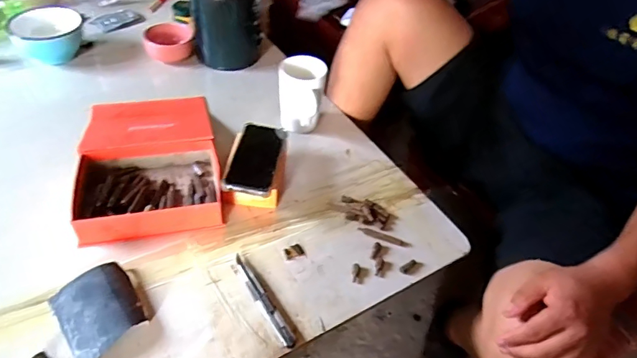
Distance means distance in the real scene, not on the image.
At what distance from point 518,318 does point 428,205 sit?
234 millimetres

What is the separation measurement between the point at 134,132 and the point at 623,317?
1003 mm

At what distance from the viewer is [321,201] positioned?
0.750 m

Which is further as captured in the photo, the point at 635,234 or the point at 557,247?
the point at 557,247

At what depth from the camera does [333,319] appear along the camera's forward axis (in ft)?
2.029

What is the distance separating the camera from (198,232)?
67.6 cm

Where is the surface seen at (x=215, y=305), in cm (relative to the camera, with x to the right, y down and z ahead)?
(-13.7, 16.8, 60.4)

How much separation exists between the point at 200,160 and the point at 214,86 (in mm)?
293

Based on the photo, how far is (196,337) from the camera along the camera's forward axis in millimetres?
574

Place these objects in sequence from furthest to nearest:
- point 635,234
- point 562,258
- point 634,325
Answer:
point 634,325 > point 562,258 > point 635,234

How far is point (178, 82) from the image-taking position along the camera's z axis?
39.48 inches

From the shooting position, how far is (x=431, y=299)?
3.742 feet

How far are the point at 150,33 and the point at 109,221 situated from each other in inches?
19.30

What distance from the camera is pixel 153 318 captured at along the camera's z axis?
581 mm

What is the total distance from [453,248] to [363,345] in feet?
1.418

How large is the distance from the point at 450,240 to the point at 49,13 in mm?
901

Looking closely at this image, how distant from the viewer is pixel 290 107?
84.1cm

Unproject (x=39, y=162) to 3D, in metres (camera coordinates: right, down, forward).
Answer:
(-0.505, -0.030, 0.824)

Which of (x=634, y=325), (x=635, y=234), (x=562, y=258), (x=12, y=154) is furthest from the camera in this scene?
(x=634, y=325)

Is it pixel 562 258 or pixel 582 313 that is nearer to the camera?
pixel 582 313

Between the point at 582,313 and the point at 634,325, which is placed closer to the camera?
the point at 582,313

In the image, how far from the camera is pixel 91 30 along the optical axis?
3.417ft

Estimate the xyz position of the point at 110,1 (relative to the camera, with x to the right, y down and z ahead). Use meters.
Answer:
(-0.521, -0.445, 1.139)
